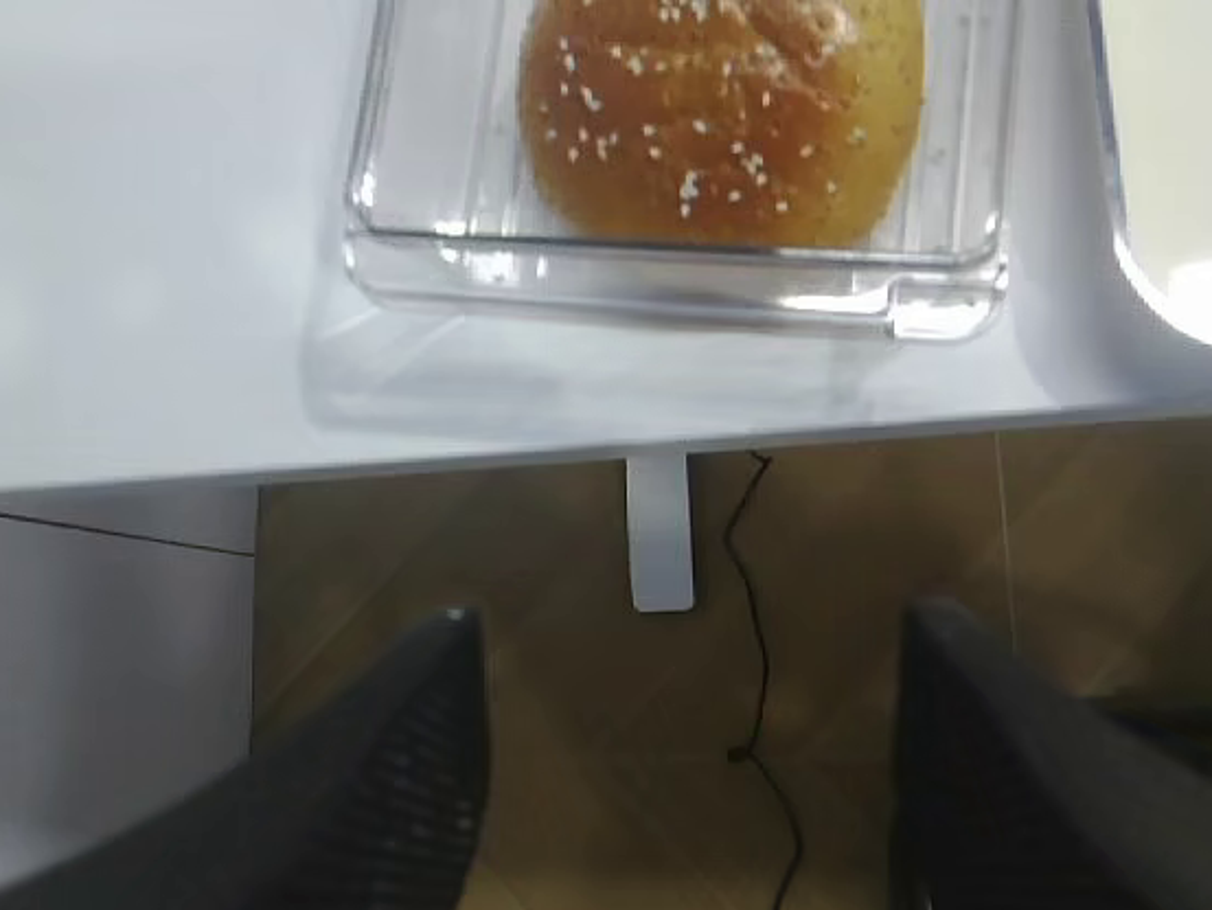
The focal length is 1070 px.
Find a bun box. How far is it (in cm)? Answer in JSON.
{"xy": [676, 251], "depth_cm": 21.5}
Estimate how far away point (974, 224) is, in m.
0.253
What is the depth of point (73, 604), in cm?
91.2
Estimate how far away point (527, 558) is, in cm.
114.7
